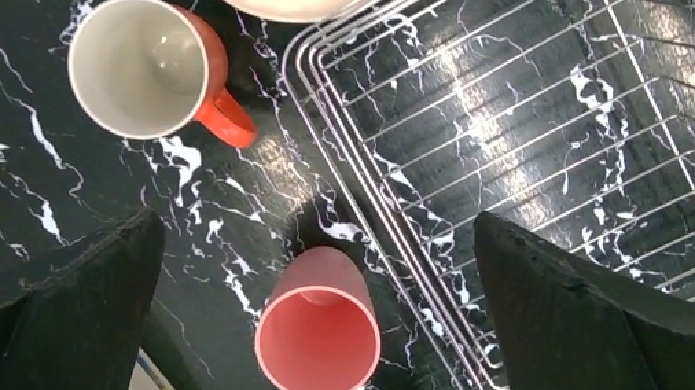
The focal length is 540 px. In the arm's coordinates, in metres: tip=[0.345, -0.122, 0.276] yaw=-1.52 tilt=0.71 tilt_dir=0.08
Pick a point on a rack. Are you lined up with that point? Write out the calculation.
Rack: at (580, 100)
Where the gripper would land if lowered straight down: (332, 121)
Error right in the picture ≈ 0.187 m
Error up in the picture ≈ 0.019 m
Picture right, in the arm's axes = (cos(yaw), sin(yaw)) = (cos(-1.52), sin(-1.52)) = (0.051, -0.999)
Picture up, in the arm's axes = (-sin(yaw), cos(yaw)) = (0.999, 0.051)
Move = error right × picture right + error up × picture up = 0.187 × (0.051, -0.999) + 0.019 × (0.999, 0.051) = (0.029, -0.186) m
Goal = tip + move = (0.345, -0.122) + (0.029, -0.186) = (0.374, -0.308) m
Distance to move = √(0.029² + (-0.186)²) = 0.188 m
Lined up (within 0.02 m)? 0.188 ≥ 0.02, so no
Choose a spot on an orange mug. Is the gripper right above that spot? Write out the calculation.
Orange mug: at (147, 62)
Where the gripper would land if lowered straight down: (332, 121)
Error right in the picture ≈ -0.136 m
Error up in the picture ≈ 0.043 m
Picture right, in the arm's axes = (cos(yaw), sin(yaw)) = (cos(-1.52), sin(-1.52)) = (0.051, -0.999)
Picture up, in the arm's axes = (-sin(yaw), cos(yaw)) = (0.999, 0.051)
Move = error right × picture right + error up × picture up = -0.136 × (0.051, -0.999) + 0.043 × (0.999, 0.051) = (0.036, 0.138) m
Goal = tip + move = (0.345, -0.122) + (0.036, 0.138) = (0.381, 0.016) m
Distance to move = √(0.036² + 0.138²) = 0.143 m
Lined up (within 0.02 m)? 0.143 ≥ 0.02, so no
